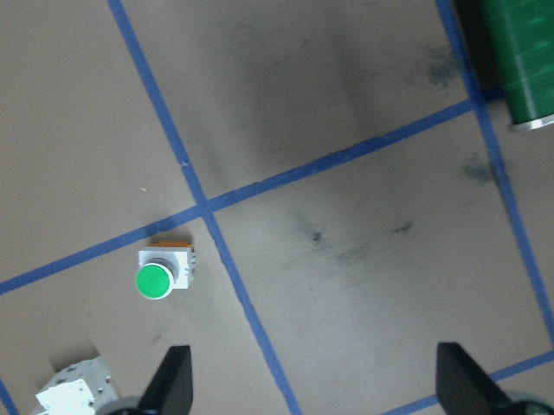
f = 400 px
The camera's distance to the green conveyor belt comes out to 0.26 m.
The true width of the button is 0.03 m.
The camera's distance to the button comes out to 0.31 m.
